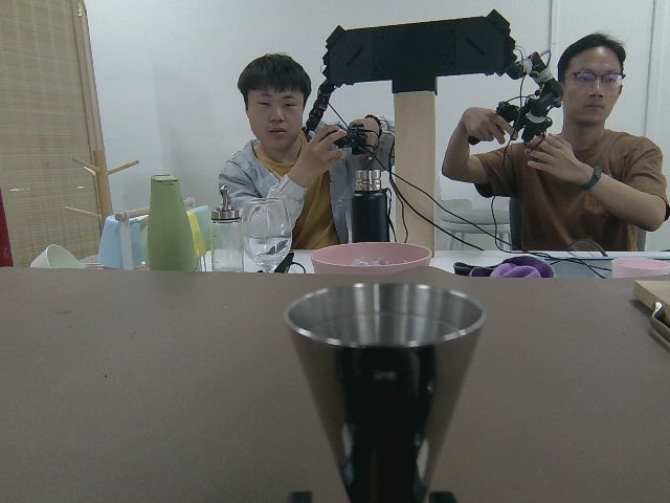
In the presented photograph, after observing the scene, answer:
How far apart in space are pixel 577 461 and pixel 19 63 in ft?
6.328

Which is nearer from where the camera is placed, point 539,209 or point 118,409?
point 118,409

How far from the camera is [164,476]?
0.786 feet

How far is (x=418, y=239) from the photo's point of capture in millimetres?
1184

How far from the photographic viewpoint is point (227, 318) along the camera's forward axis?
18.66 inches

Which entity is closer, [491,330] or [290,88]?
[491,330]

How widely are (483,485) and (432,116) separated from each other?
3.347 ft

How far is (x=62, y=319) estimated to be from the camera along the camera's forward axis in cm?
49.1

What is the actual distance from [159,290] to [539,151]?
1.044 m

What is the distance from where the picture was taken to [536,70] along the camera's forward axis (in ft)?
3.656

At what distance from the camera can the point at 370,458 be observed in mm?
109

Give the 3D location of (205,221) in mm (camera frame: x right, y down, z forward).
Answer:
(-249, -63, 933)

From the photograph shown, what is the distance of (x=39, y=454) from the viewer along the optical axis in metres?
0.262

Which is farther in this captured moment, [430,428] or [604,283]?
[604,283]

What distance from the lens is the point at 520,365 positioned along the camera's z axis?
348 mm

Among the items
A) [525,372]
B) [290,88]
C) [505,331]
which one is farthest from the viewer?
[290,88]

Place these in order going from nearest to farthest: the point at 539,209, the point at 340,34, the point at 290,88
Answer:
the point at 340,34, the point at 290,88, the point at 539,209

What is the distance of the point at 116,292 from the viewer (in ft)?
1.911

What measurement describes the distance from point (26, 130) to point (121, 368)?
162.2 centimetres

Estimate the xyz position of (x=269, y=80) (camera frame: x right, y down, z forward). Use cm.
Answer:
(-17.2, -45.4, 127.1)

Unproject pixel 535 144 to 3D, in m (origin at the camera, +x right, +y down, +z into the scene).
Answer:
(0.508, -0.280, 1.237)

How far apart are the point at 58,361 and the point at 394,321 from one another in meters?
0.350

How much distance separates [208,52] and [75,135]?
0.986 metres
